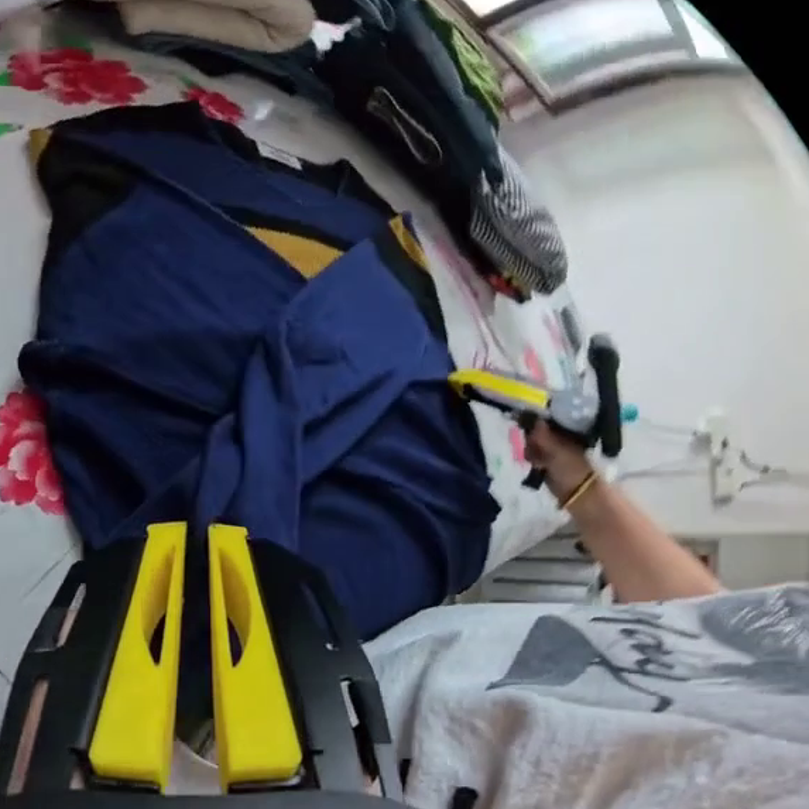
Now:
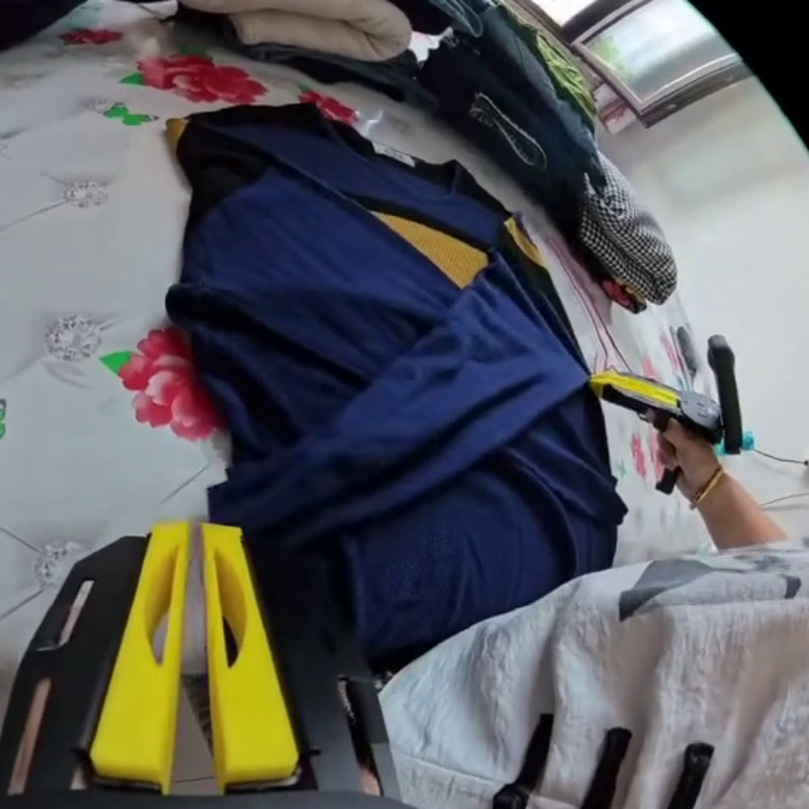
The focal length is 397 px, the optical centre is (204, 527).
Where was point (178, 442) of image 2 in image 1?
[44, 520]
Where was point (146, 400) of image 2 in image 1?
[8, 476]
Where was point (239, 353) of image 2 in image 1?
[101, 417]
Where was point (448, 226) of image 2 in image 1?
[327, 235]
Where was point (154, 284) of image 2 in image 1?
[10, 339]
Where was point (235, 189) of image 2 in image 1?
[99, 214]
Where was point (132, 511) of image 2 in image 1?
[3, 603]
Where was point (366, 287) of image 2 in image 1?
[238, 321]
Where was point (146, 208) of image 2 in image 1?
[1, 243]
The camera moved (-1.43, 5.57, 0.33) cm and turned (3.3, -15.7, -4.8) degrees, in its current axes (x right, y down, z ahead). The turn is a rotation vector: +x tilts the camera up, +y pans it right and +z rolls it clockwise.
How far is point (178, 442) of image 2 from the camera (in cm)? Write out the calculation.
Match in image 1: (44, 520)
Lens distortion: small
With the camera's turn undone = (44, 520) rotated by (-3.3, 15.7, 4.8) degrees = (161, 535)
Parallax in y = 535 − 442 = 93 px
Pixels from centre = 535 − 527 = 8 px
Depth = (focal length × move down − pixels from centre × move ahead) / parallax = (397 × 5.57 − 8 × 0.33) / 93 = (2211.29 − 2.64) / 93 = 2208.65 / 93 = 23.7 cm
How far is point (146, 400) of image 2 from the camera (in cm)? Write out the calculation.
Match in image 1: (8, 476)
Lens distortion: too large to triangulate
Estimated depth ≈ 23.8 cm
